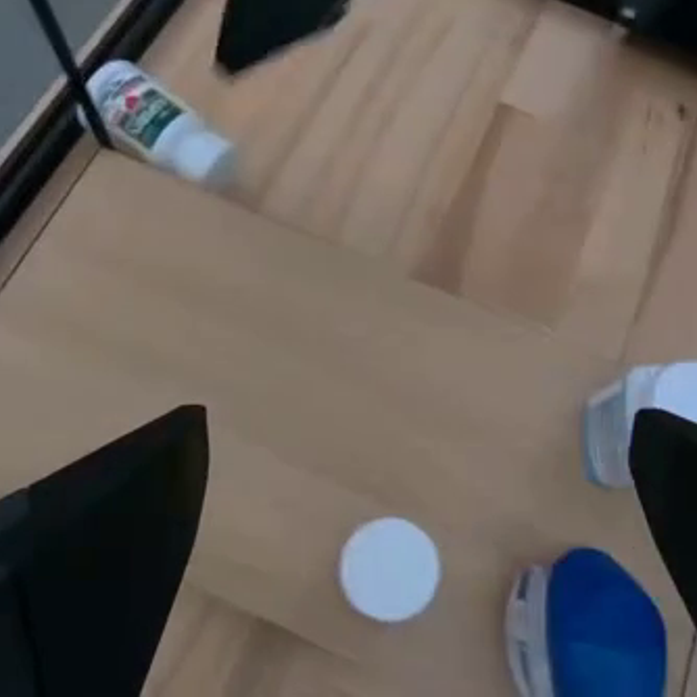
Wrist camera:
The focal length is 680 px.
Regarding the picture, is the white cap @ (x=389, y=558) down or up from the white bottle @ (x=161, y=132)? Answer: down
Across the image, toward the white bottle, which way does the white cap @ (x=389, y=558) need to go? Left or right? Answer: left
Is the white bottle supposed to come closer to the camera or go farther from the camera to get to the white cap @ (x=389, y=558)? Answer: closer
